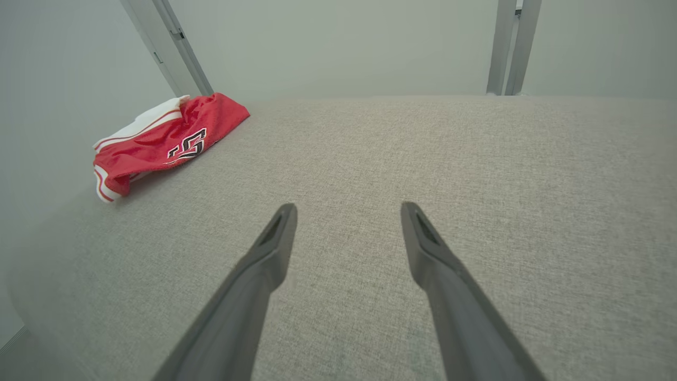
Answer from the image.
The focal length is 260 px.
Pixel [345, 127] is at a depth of 35.8 centimeters.
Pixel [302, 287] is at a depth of 19.6 centimeters.
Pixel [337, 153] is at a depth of 30.9 centimeters.
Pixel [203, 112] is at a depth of 41.2 centimeters.
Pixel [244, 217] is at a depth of 26.5 centimeters.
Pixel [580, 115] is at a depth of 28.4 centimeters.
